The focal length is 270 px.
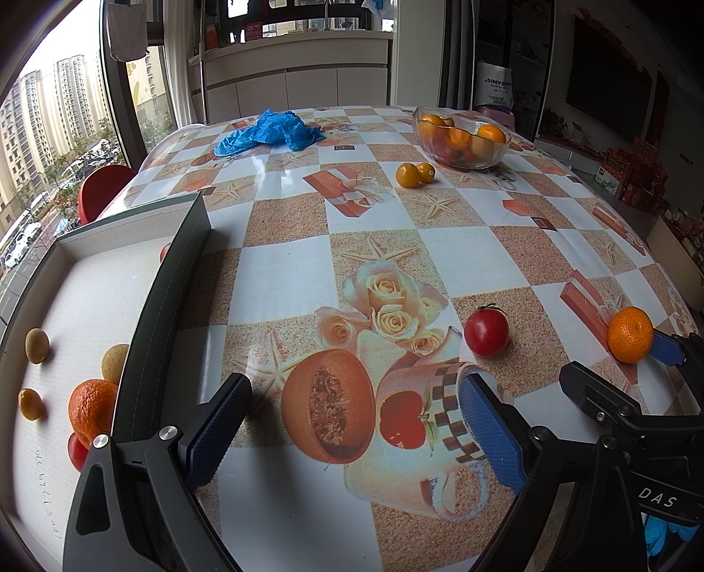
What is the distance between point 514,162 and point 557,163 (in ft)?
0.370

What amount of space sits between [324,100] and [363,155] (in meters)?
1.362

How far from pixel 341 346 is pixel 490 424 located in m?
0.077

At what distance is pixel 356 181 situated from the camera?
236 mm

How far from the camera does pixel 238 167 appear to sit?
0.275 metres

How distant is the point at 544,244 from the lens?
0.183m

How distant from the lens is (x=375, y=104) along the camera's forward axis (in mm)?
1280

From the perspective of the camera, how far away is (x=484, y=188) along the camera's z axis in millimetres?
239

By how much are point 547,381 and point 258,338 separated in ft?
0.502

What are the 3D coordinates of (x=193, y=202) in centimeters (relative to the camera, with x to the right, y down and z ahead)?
(-11.2, -6.8, 15.6)

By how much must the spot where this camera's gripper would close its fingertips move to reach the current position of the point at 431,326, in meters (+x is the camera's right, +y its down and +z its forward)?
(0.040, -0.021, 0.006)

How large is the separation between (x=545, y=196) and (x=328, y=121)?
0.369 metres

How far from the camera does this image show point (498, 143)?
226mm

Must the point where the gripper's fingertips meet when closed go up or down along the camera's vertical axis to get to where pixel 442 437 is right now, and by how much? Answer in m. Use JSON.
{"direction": "down", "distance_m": 0.023}

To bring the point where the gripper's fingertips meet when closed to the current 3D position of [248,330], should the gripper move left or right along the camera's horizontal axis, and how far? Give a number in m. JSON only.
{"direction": "left", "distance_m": 0.056}

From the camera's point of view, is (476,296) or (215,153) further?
(215,153)

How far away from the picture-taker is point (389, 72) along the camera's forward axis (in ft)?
3.722

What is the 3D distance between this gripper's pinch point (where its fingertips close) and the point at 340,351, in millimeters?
13

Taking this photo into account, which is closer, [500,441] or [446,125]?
[500,441]

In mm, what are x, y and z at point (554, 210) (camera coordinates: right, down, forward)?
(216, -97, 224)

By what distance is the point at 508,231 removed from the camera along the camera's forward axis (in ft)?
0.628

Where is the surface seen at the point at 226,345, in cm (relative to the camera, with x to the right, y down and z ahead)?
(-6.6, 2.3, 12.8)

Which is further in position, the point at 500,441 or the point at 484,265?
the point at 484,265

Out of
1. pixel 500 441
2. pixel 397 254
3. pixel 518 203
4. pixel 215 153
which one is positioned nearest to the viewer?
pixel 500 441

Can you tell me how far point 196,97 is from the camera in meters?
1.006

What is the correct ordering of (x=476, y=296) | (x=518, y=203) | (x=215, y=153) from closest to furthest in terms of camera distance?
(x=476, y=296) < (x=518, y=203) < (x=215, y=153)

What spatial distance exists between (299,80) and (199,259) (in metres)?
1.511
